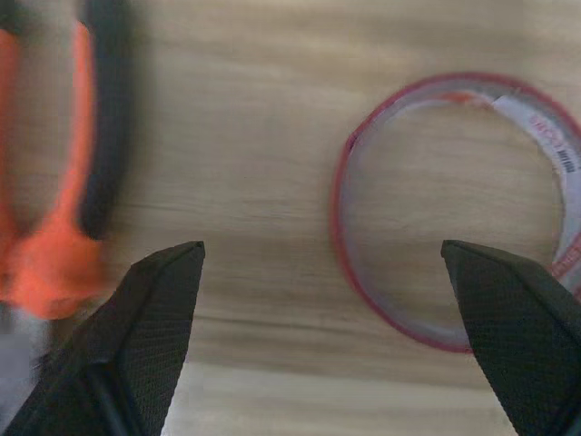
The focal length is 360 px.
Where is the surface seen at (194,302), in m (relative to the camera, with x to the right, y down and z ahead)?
(-0.024, 0.022, 0.094)

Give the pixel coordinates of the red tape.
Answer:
(345, 244)

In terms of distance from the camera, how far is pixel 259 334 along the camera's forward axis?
4.84 inches

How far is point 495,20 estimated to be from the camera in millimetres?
135

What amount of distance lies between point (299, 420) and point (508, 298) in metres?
0.084

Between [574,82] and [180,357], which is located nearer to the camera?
[180,357]

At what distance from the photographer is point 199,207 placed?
0.124 m

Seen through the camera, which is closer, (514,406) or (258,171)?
(514,406)

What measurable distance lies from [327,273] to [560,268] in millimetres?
88

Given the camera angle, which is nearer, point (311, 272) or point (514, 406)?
point (514, 406)

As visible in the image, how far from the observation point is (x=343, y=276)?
0.125m

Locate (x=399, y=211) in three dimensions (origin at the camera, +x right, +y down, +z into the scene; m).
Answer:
(0.041, -0.003, 0.128)

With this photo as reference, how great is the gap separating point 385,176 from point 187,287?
7.9 centimetres

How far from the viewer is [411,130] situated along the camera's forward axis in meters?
0.130

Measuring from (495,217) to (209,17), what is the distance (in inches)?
5.01

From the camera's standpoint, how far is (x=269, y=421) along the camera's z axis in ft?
0.403

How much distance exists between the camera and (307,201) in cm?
12.6

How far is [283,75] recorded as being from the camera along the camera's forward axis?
128 millimetres
